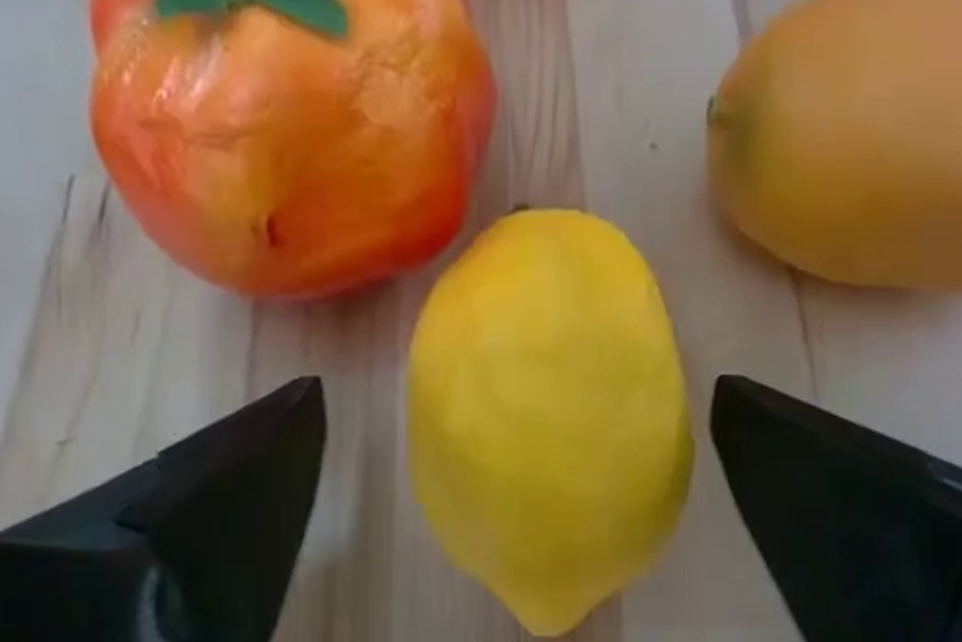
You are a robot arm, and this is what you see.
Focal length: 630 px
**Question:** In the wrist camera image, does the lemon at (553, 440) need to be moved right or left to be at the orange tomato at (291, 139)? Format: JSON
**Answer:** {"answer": "left"}

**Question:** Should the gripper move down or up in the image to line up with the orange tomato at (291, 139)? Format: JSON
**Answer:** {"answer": "up"}

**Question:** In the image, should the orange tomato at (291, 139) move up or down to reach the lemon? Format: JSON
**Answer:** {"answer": "down"}

